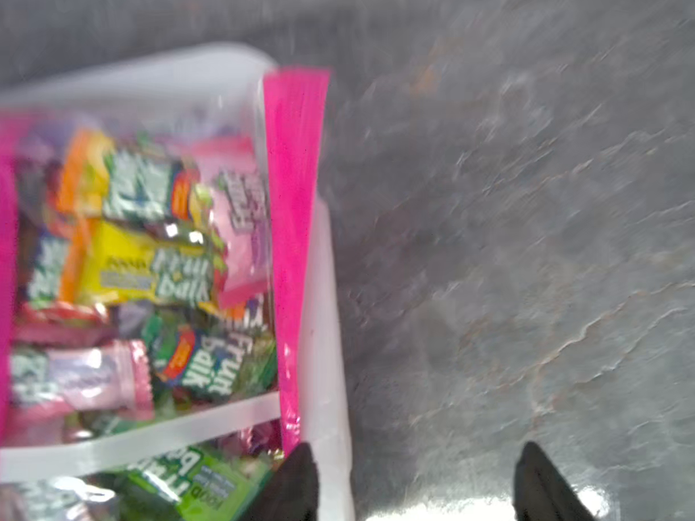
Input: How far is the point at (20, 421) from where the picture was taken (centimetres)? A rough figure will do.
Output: 12 centimetres
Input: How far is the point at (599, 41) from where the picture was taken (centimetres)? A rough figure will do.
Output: 20 centimetres
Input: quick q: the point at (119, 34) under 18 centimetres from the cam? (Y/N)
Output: N
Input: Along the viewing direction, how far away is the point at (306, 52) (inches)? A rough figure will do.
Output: 10 inches
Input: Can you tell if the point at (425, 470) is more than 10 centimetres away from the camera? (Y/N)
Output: Y
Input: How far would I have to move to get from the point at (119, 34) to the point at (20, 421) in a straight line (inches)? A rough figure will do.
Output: 11 inches
